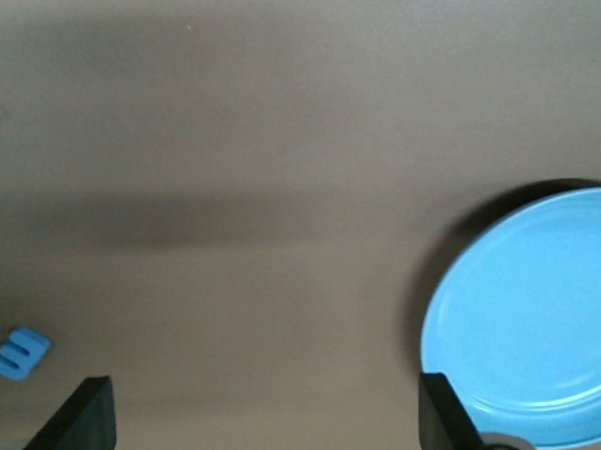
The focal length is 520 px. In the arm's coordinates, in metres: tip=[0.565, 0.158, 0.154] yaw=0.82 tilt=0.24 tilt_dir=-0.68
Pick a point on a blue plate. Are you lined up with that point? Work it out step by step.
Blue plate: at (576, 318)
Spot straight below the gripper: (276, 201)
Gap right in the picture ≈ 0.200 m
Gap up in the picture ≈ -0.090 m
Picture right, in the arm's axes = (cos(yaw), sin(yaw)) = (cos(0.82), sin(0.82)) = (0.682, 0.731)
Picture up, in the arm's axes = (-sin(yaw), cos(yaw)) = (-0.731, 0.682)
Move = gap right × picture right + gap up × picture up = 0.200 × (0.682, 0.731) + (-0.090) × (-0.731, 0.682) = (0.202, 0.085) m
Target = tip + move = (0.565, 0.158) + (0.202, 0.085) = (0.767, 0.243) m
Distance to move = √(0.202² + 0.085²) = 0.219 m
Lined up (within 0.02 m)? 0.219 ≥ 0.02, so no
